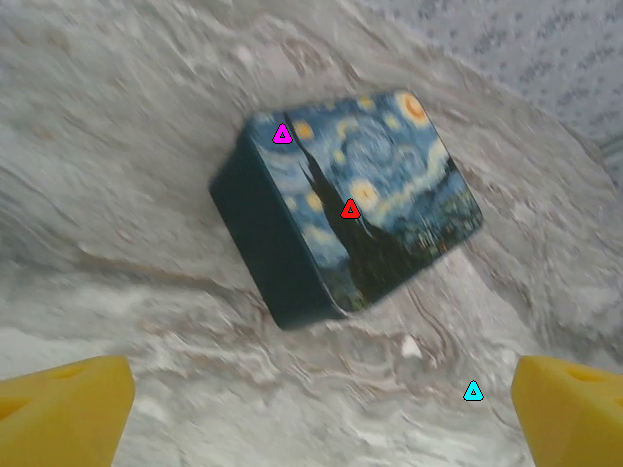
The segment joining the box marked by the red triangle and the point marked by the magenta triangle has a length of 6 cm.
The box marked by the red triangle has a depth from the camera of 23 cm.
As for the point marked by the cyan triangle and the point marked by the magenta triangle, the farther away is the point marked by the cyan triangle.
